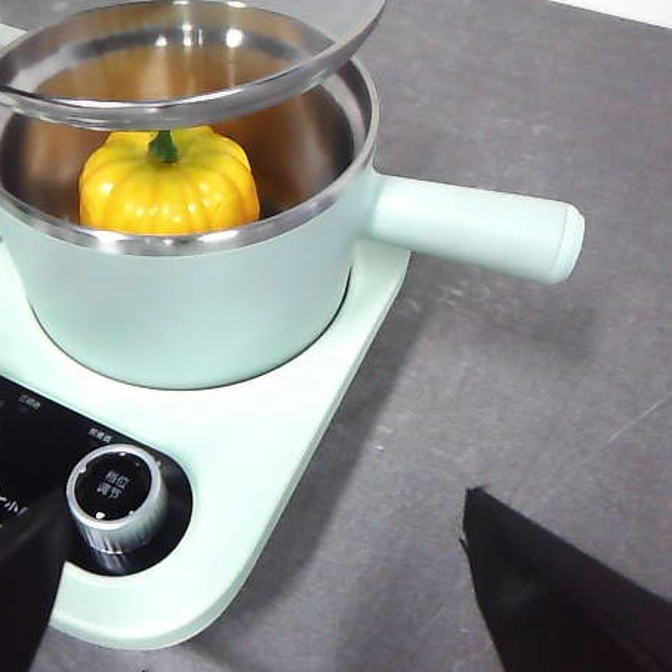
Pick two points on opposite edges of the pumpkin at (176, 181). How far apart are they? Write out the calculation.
True size ≈ 7.7 cm
Opposite edges: (78, 188), (254, 176)
Apparent size = sqrt((254 - 78)^2 + (188 - 176)^2) = 176 px
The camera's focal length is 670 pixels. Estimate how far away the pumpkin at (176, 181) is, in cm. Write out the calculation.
Depth = focal length * true size / apparent size = 670 * 7.7 / 176 = 29.3 cm
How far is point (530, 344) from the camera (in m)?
0.368
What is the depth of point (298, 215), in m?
0.223
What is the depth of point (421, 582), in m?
0.289
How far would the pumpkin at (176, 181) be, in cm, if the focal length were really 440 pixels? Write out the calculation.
Depth = focal length * true size / apparent size = 440 * 7.7 / 176 = 19.2 cm
